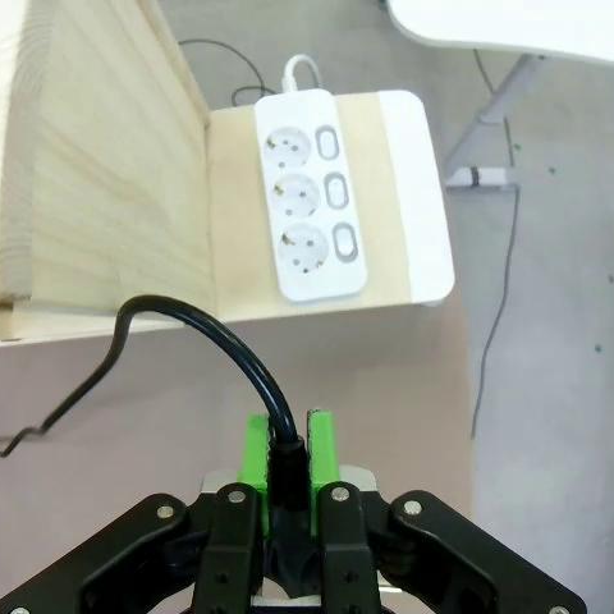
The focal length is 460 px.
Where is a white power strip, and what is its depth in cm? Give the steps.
Location: (307, 179)
Endpoints: (268, 202), (352, 188)
Size in the image = sqrt((352 - 268)^2 + (202 - 188)^2) = 85 px
Physical size ≈ 6.8 cm
Distance from the camera = focal length * physical size / size in the image = 460 * 6.8 / 85 = 36.8 cm
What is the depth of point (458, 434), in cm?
42.5
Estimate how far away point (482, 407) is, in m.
1.308
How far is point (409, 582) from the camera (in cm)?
10.2
